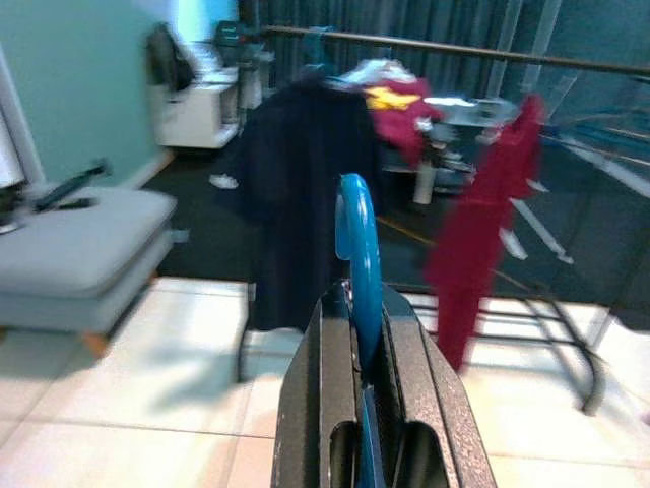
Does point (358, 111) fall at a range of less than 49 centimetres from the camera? Nope.
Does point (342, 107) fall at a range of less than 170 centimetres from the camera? Yep.
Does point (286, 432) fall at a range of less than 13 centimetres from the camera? Yep.
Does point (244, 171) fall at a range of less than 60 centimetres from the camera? Nope.
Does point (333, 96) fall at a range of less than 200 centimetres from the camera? Yep.
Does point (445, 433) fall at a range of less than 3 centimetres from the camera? Nope.
